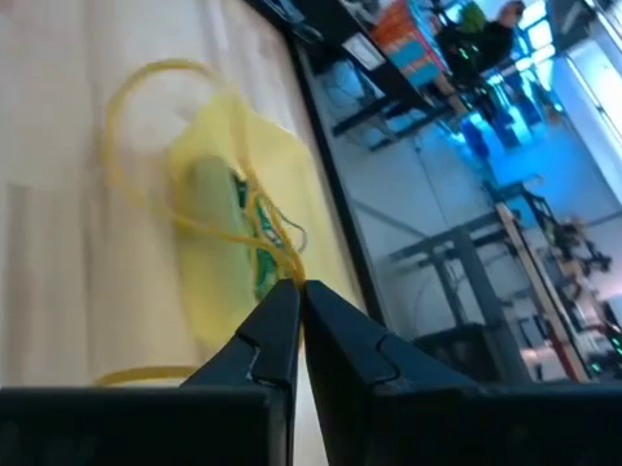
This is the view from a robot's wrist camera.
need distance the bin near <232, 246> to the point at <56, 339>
11 centimetres
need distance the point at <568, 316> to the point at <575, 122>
257 centimetres
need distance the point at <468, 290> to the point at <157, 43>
323 centimetres
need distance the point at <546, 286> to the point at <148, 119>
287 centimetres
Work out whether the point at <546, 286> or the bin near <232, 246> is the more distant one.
the point at <546, 286>
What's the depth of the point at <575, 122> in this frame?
443 centimetres
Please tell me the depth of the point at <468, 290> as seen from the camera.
328 centimetres
